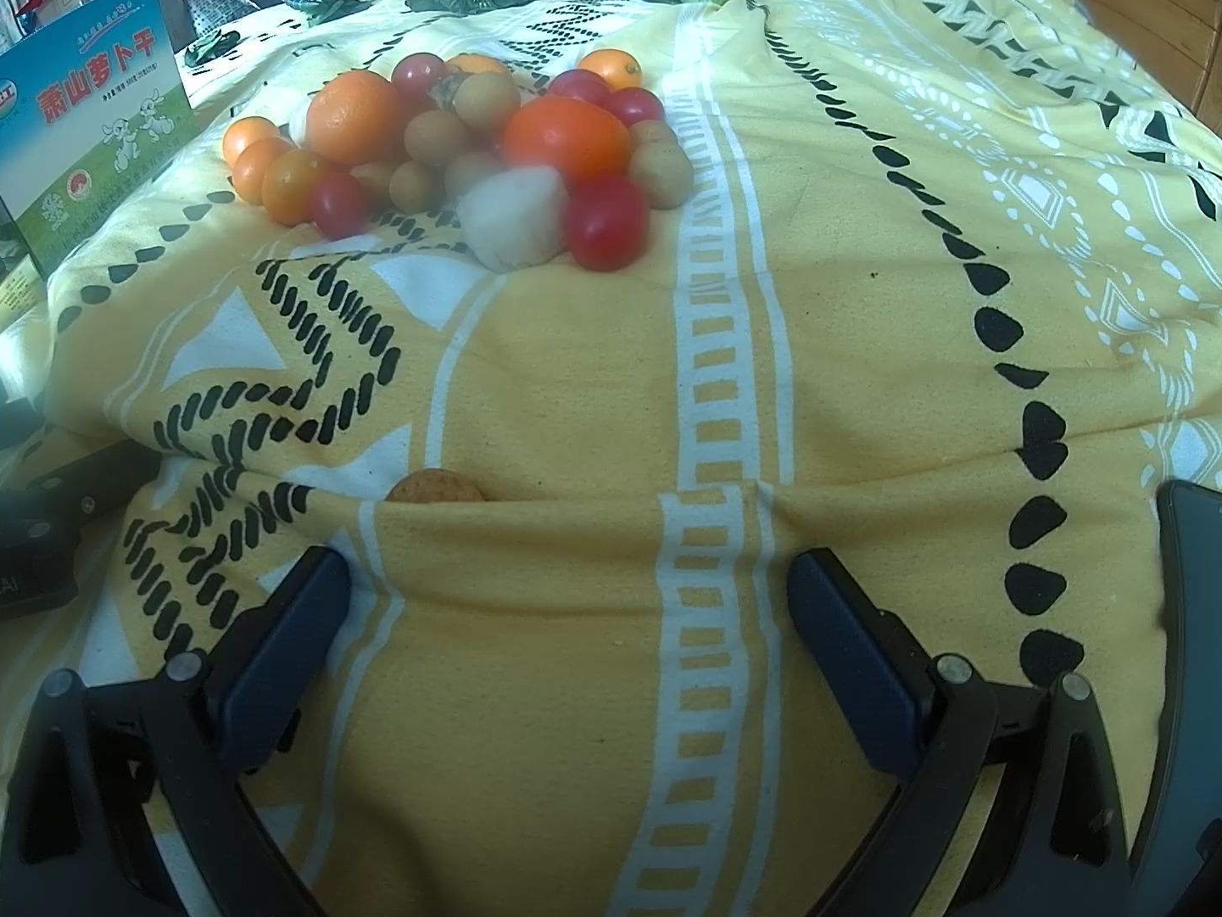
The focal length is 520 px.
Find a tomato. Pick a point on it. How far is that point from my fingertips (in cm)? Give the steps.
Where the fingertips would meet: pixel (562, 559), depth ≈ 12.9 cm
Tomato: pixel (607, 220), depth ≈ 14.4 cm
Ahead = object depth − fingertip depth = 14.4 − 12.9 = 1.5 cm
Right of the fingertips ≈ 1.3 cm
Down from the fingertips ≈ -9.3 cm
Distance = √(ahead² + right² + down²) = √(1.5² + 1.3² + (-9.3)²) = 9.5 cm
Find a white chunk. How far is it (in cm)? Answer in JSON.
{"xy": [516, 215], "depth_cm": 14.9}
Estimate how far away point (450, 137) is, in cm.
17.1
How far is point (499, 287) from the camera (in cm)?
15.1
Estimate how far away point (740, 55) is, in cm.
27.2
